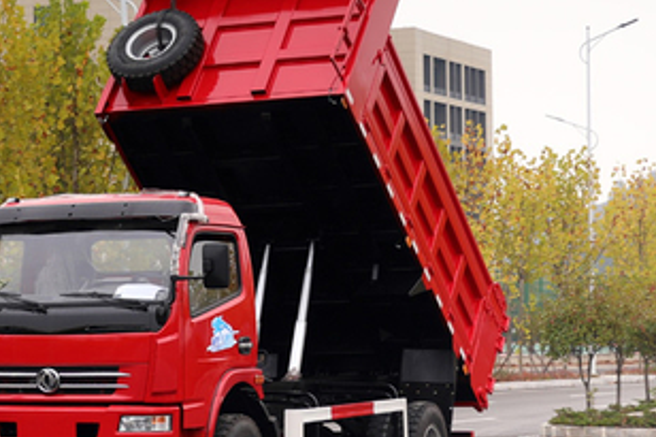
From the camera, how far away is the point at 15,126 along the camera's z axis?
29.1 m

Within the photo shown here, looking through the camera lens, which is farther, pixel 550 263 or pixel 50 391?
pixel 550 263

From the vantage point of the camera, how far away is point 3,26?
2989 cm

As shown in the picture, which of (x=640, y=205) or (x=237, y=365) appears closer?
(x=237, y=365)

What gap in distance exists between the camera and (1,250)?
38.7 feet

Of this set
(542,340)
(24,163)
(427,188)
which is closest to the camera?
(427,188)

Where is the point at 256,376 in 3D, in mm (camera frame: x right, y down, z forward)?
(-570, 1260, 12415)

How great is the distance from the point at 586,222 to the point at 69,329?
41995 millimetres

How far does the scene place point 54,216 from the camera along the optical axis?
38.8 feet

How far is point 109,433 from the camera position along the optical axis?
11.1 metres

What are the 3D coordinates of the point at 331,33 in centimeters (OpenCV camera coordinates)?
(2, -151, 1272)

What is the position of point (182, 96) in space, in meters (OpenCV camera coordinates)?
(-1.21, -1.01, 12.85)

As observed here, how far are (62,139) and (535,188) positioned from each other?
22.4 metres

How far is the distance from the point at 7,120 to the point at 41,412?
60.7ft

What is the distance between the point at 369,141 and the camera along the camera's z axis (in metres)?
12.8

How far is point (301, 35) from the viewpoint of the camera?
12.8 m

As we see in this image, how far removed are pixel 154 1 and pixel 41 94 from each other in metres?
16.6

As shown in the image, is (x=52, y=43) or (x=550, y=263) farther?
(x=550, y=263)

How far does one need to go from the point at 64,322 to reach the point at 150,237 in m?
0.96

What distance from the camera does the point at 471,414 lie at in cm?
3038

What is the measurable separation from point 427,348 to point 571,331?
975cm

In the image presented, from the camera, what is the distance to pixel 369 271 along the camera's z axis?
14.1 metres

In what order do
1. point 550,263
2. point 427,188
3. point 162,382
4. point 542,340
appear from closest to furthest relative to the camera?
1. point 162,382
2. point 427,188
3. point 542,340
4. point 550,263
